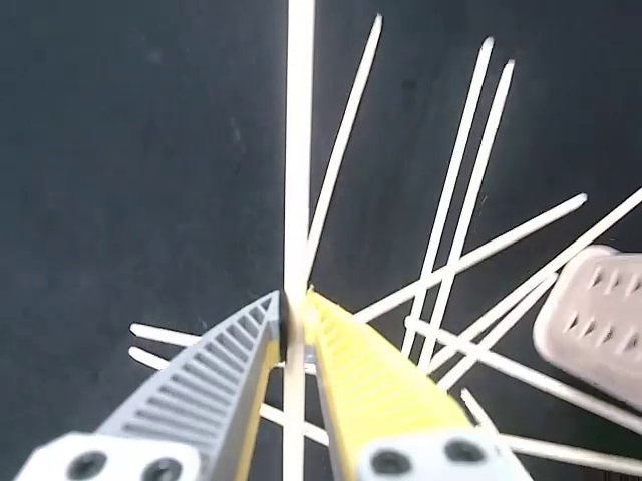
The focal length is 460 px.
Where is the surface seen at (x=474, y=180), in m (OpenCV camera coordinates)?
(0.099, -0.032, 0.275)

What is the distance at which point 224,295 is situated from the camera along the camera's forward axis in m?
0.28

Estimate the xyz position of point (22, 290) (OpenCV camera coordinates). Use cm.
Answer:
(-18.1, 3.5, 28.8)

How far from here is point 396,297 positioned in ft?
0.91

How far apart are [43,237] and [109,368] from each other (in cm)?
9.2

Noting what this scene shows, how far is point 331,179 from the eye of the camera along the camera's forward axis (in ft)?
0.91

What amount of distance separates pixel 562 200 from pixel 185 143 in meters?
0.23

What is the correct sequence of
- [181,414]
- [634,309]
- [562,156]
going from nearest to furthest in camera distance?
[181,414], [634,309], [562,156]

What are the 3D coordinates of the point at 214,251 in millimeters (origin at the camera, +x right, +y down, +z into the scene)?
(-60, 10, 282)

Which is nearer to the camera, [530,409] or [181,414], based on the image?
[181,414]

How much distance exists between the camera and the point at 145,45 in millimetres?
280

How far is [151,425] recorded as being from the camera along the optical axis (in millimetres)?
84

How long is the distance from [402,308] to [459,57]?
0.15 m

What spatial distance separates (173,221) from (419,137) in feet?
0.52

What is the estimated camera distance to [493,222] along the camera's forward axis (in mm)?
275

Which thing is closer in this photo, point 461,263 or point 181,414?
point 181,414

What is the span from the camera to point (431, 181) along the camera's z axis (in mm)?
276

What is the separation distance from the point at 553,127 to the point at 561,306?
0.346 feet

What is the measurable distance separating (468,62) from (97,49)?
8.89 inches

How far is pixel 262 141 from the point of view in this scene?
0.28m

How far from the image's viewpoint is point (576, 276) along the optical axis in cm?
26.5

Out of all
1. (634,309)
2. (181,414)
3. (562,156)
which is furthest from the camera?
(562,156)
